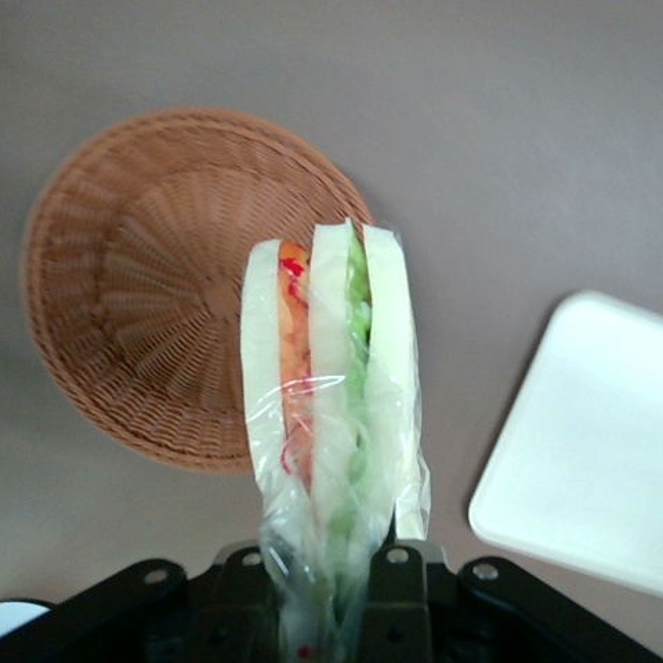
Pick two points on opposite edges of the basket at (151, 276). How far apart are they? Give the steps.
Actual size ≈ 28.3 cm
Edges: (98, 427), (251, 116)
Apparent size = √((251 - 98)² + (427 - 116)²) = 347 px
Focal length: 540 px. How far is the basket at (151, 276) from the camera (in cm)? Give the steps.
Distance from the camera = focal length × actual size / apparent size = 540 × 28.3 / 347 = 44.0 cm
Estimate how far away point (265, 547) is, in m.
0.120
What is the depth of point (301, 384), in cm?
13.9
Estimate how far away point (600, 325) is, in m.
0.495
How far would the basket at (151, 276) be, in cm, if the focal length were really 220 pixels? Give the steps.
Distance from the camera = focal length × actual size / apparent size = 220 × 28.3 / 347 = 17.9 cm
